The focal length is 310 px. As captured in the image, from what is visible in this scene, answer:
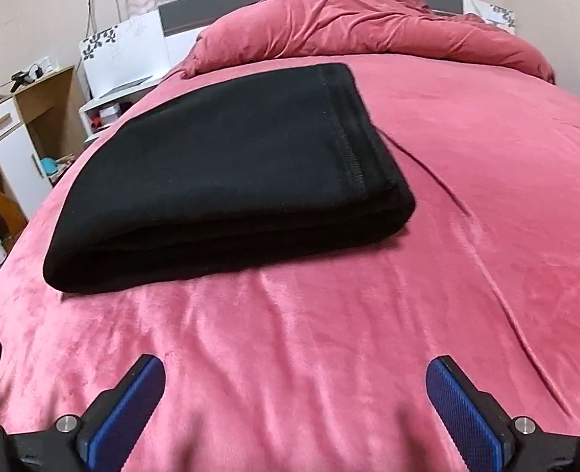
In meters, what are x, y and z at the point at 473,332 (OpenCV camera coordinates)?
(0.120, 0.061, 0.173)

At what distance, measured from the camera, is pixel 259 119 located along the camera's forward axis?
25.4 cm

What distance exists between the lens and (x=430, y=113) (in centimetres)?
44.3

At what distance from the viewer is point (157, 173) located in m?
0.230

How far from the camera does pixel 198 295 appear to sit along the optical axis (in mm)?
224

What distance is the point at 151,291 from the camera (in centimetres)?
23.0

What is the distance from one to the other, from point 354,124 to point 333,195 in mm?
76

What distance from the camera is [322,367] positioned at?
174 millimetres

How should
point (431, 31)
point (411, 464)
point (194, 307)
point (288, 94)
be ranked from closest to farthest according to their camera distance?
point (411, 464) → point (194, 307) → point (288, 94) → point (431, 31)

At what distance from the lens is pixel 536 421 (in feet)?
0.384

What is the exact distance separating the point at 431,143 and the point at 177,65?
169.1 cm

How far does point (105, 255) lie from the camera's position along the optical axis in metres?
0.212

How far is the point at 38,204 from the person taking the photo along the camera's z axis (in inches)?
48.87

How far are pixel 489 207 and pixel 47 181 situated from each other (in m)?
1.856

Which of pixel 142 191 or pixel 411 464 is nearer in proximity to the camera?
pixel 411 464

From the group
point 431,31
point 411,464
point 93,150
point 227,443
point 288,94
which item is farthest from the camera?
point 431,31

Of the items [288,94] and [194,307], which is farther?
[288,94]

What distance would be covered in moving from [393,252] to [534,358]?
0.445 feet

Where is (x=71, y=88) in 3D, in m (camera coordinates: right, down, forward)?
(-1.493, -1.055, 1.605)

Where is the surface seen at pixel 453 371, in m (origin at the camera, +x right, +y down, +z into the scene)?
(0.057, 0.046, 0.091)

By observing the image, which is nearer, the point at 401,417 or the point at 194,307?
the point at 401,417

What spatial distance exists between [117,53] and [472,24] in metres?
1.991

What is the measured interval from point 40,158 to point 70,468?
8.364 ft
